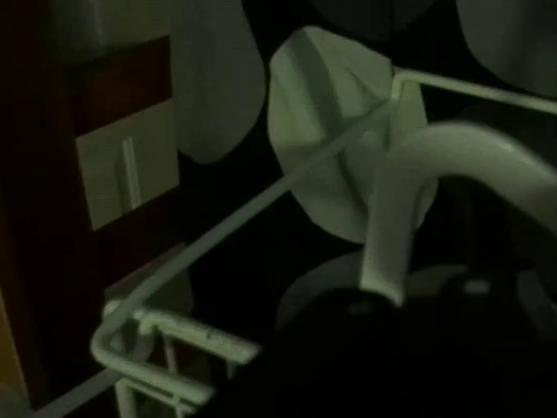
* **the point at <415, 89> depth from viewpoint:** 38 centimeters.
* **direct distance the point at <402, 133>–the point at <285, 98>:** 6 centimeters.
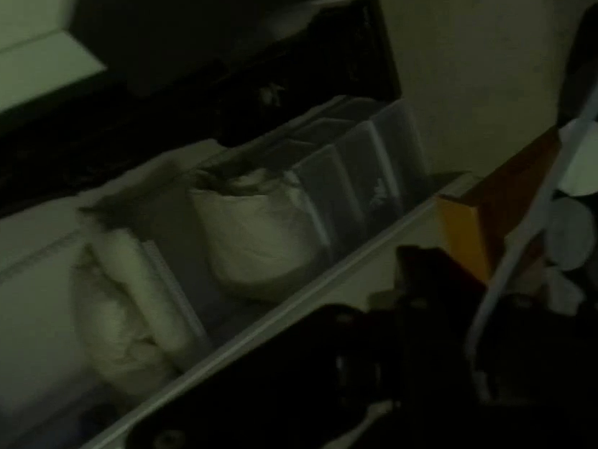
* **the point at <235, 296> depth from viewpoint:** 211 centimeters.
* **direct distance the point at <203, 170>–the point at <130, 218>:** 31 centimeters.
